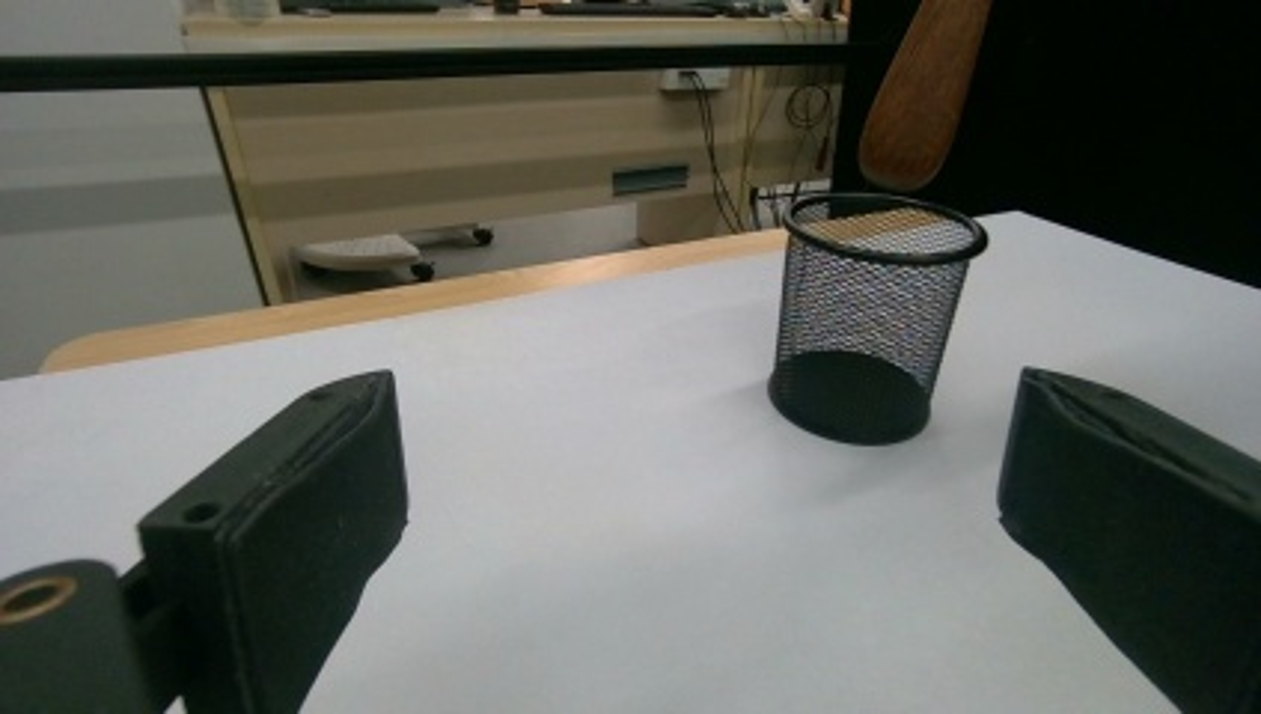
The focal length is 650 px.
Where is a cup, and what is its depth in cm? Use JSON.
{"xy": [872, 391], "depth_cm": 29.6}
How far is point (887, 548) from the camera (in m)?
0.25
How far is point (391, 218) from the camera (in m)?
1.39
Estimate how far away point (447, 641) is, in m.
0.21
